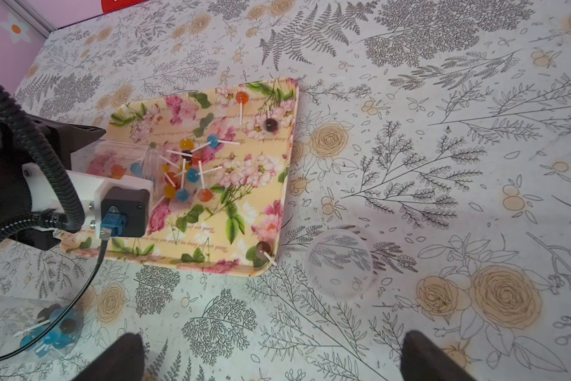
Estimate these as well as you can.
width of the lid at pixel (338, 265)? 0.056 m
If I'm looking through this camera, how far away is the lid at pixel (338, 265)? 0.237 m
